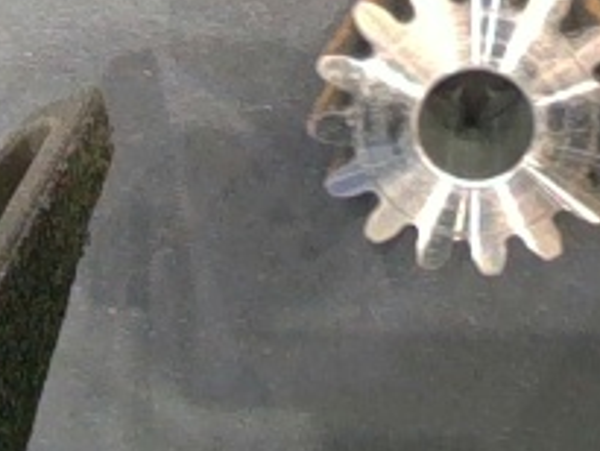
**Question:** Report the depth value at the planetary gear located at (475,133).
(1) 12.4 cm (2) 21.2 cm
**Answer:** 1

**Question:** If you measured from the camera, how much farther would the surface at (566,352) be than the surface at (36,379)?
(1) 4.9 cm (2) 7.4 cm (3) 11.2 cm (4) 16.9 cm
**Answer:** 1

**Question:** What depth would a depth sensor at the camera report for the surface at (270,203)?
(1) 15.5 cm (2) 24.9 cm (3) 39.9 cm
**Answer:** 1

